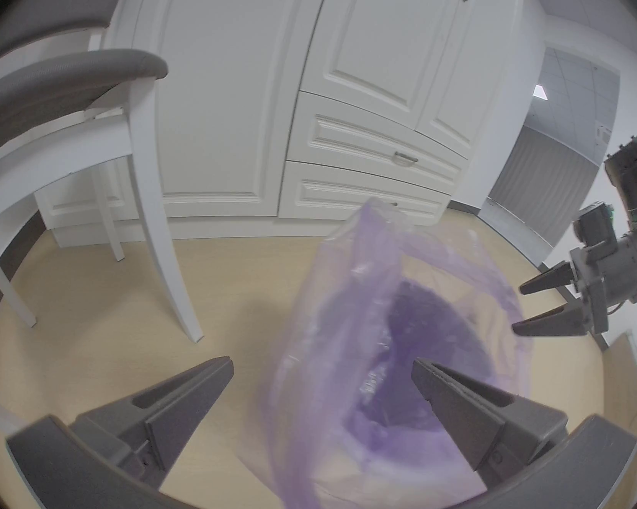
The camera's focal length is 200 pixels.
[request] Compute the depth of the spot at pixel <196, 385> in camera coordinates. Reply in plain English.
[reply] The spot at pixel <196, 385> lies at roughly 59 mm from the camera.
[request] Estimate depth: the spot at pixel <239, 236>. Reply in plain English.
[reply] Along the camera's viewing axis, the spot at pixel <239, 236> is 630 mm out.
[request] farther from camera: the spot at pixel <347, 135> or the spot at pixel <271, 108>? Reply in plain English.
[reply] Checking the spot at pixel <347, 135> against the spot at pixel <271, 108>, the farther from the camera turns out to be the spot at pixel <347, 135>.
